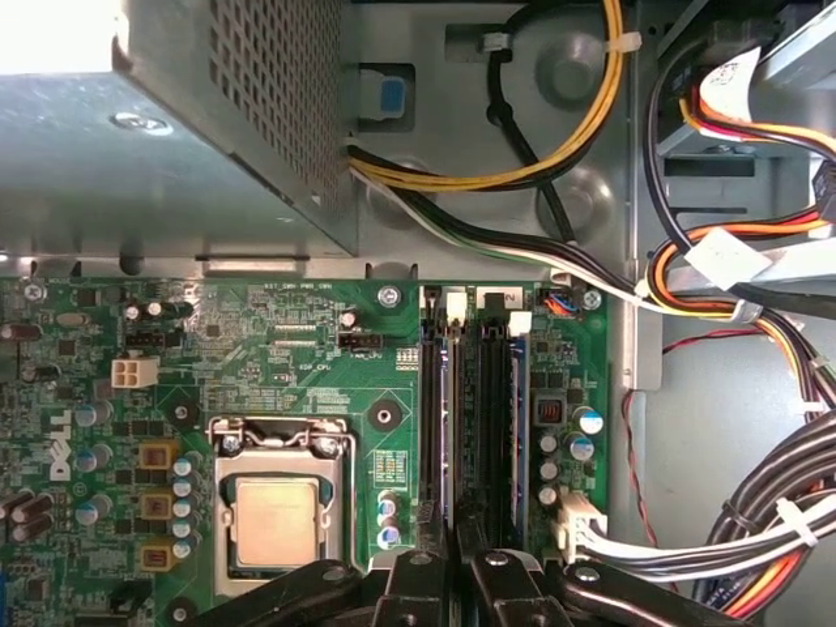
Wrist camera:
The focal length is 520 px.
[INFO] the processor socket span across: 31 millimetres.
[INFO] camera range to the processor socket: 183 millimetres.
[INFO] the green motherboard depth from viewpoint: 189 millimetres.
